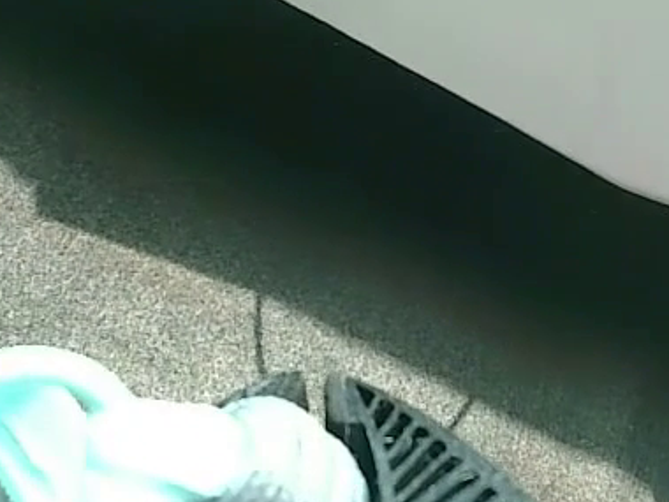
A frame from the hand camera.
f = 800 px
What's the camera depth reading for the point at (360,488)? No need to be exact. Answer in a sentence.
The point at (360,488) appears at a camera distance of 0.10 metres.
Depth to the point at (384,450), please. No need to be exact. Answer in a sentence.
In this image, the depth of the point at (384,450) is roughly 0.10 metres.
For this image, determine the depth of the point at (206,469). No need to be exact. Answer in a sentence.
In this image, the depth of the point at (206,469) is roughly 0.08 metres.
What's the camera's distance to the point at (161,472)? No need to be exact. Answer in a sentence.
Looking through the camera, the point at (161,472) is about 0.08 metres away.
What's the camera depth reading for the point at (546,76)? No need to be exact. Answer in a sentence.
Along the camera's viewing axis, the point at (546,76) is 0.33 metres out.
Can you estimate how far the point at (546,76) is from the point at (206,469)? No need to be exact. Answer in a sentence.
A straight line from the point at (206,469) to the point at (546,76) would be 0.29 metres long.
